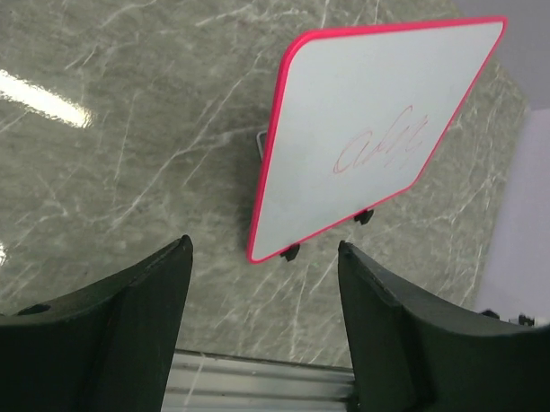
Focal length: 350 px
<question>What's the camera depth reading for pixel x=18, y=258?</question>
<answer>33.2cm or so.</answer>
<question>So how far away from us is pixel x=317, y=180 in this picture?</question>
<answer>Estimated at 39.7cm.</answer>
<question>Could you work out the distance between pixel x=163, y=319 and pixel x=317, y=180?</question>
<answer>I'd say 30.3cm.</answer>
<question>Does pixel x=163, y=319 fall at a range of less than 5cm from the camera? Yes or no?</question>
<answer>no</answer>
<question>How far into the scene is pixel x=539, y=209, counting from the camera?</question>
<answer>About 81.1cm from the camera.</answer>
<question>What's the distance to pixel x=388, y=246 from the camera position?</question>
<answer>Somewhere near 62.1cm.</answer>
